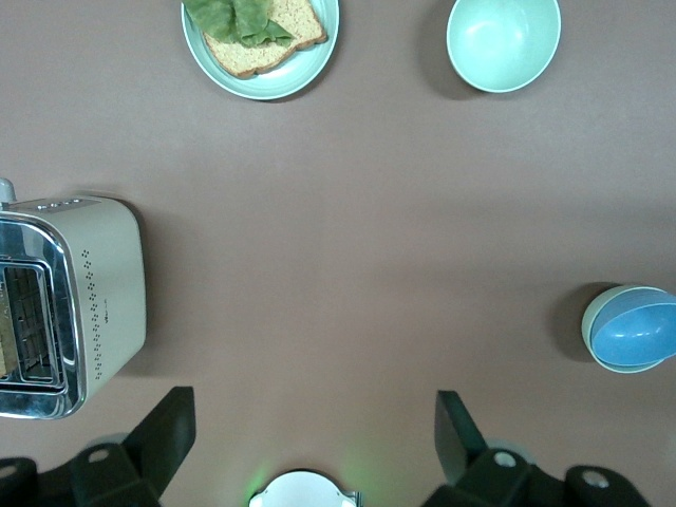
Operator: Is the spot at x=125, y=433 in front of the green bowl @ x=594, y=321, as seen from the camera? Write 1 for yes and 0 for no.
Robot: 0
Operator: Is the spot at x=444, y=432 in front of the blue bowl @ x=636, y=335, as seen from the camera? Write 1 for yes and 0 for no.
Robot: 1
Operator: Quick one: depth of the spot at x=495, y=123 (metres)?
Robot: Roughly 0.562 m from the viewpoint.
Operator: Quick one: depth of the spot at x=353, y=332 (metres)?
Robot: Approximately 0.643 m.
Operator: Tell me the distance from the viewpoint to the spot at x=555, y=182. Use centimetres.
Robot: Approximately 58.0 cm.
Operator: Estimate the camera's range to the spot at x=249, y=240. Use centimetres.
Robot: It's 60.9 cm away.
